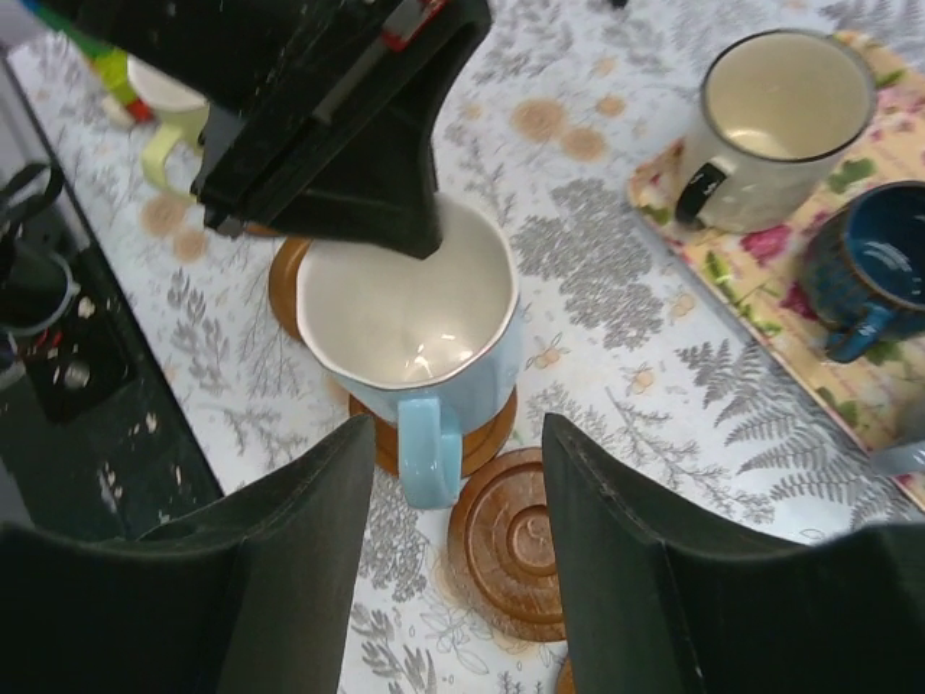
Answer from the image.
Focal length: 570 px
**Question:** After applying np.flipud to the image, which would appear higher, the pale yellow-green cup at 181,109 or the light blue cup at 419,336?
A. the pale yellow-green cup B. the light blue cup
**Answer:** B.

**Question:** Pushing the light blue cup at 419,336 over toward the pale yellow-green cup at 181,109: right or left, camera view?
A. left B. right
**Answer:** A.

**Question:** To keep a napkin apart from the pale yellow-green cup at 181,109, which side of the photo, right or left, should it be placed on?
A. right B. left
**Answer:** A.

